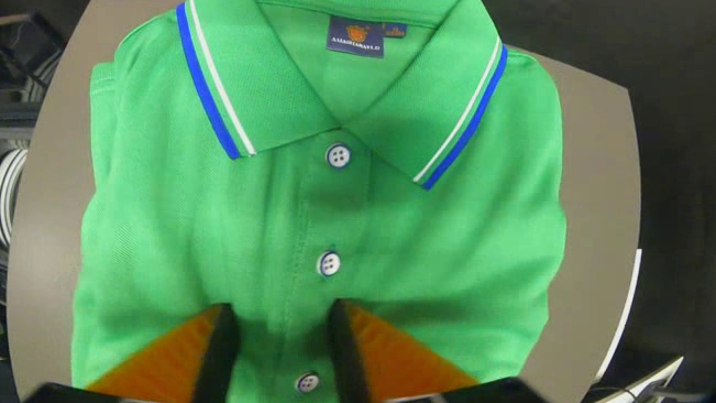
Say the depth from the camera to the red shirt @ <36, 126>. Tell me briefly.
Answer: I don't see any red shirt in this image.
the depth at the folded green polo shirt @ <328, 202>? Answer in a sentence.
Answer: The depth at the folded green polo shirt @ <328, 202> is 144 mm.
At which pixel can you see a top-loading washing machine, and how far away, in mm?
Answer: I can't find the top-loading washing machine in this picture.
